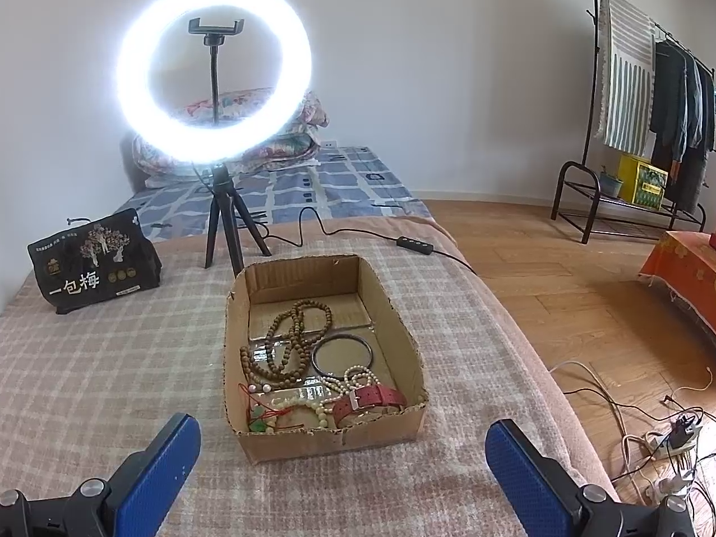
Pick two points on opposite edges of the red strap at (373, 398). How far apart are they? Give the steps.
Physical size ≈ 5.9 cm
Opposite edges: (332, 410), (399, 392)
Size in pixels = √((399 - 332)² + (410 - 392)²) = 69 px
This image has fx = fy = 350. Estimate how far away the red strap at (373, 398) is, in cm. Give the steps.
Distance from the camera = focal length × physical size / size in pixels = 350 × 5.9 / 69 = 29.9 cm
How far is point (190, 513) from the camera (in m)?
0.242
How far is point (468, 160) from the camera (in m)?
1.693
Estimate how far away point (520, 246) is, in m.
1.375
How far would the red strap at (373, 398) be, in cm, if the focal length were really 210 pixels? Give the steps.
Distance from the camera = focal length × physical size / size in pixels = 210 × 5.9 / 69 = 18.0 cm
